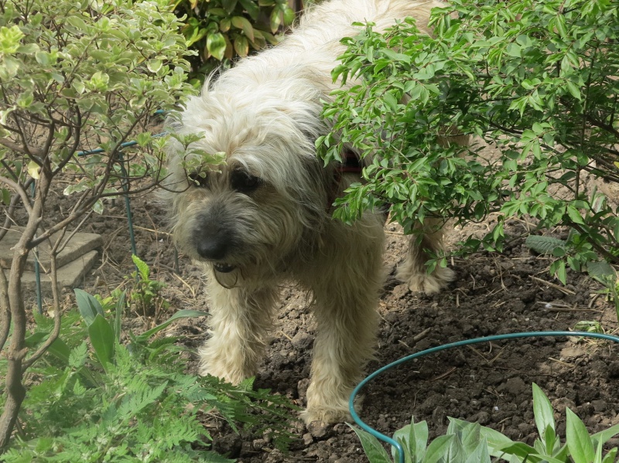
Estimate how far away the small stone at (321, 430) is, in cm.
301.2
